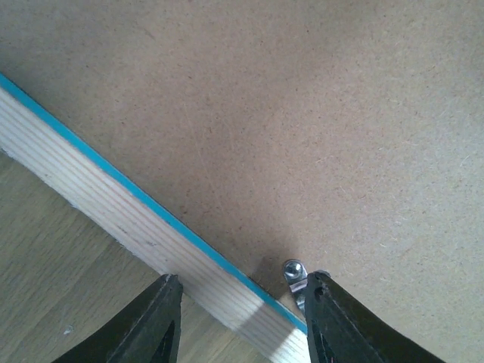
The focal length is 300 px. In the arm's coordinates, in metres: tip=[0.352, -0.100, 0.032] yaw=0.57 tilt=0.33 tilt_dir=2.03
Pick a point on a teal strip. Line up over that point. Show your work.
Teal strip: at (16, 92)
Spot straight below the gripper: (243, 291)
Gap right in the image ≈ -0.067 m
Gap up in the image ≈ 0.063 m
Image right, in the arm's axes = (cos(yaw), sin(yaw)) = (cos(0.57), sin(0.57)) = (0.842, 0.540)
Image up, in the arm's axes = (-sin(yaw), cos(yaw)) = (-0.540, 0.842)
Move = gap right × image right + gap up × image up = -0.067 × (0.842, 0.540) + 0.063 × (-0.540, 0.842) = (-0.090, 0.017) m
Target = tip + move = (0.352, -0.100) + (-0.090, 0.017) = (0.262, -0.083) m
Length of the move = √((-0.090)² + 0.017²) = 0.092 m
Lined up already (within 0.02 m)? 0.092 ≥ 0.02, so no
